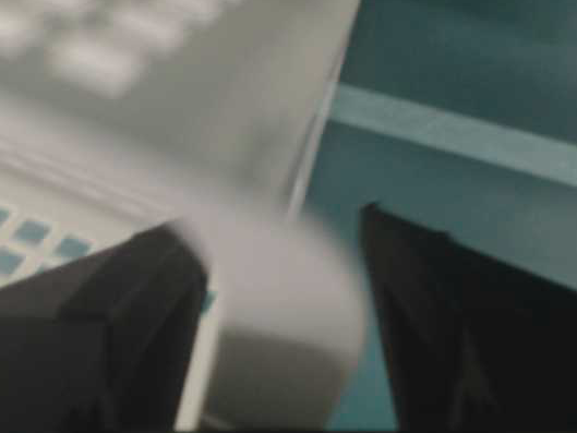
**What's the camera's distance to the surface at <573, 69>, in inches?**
It's 7 in away.

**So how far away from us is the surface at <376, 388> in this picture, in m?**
About 0.27 m from the camera.

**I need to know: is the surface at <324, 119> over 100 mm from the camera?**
yes

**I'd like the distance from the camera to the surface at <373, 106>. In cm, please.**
Looks like 20 cm.

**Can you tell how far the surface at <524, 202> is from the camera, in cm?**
20 cm.

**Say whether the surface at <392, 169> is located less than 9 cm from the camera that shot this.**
no

